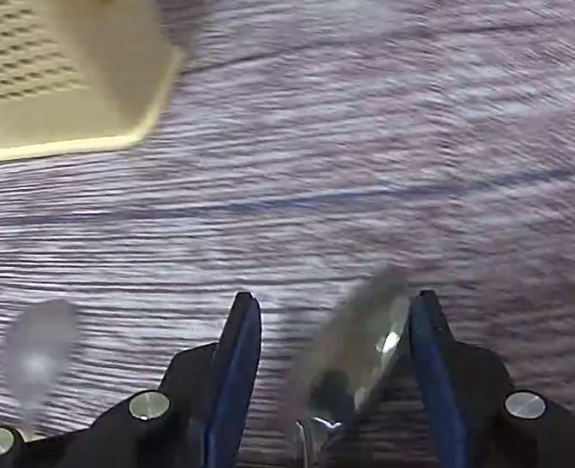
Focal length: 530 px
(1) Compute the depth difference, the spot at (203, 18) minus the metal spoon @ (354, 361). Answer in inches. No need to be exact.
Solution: around 5 inches
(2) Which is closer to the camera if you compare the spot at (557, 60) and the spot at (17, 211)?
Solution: the spot at (557, 60)
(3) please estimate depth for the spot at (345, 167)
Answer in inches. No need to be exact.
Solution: around 7 inches
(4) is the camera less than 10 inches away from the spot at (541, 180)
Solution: yes
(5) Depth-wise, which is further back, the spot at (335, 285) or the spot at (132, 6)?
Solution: the spot at (132, 6)
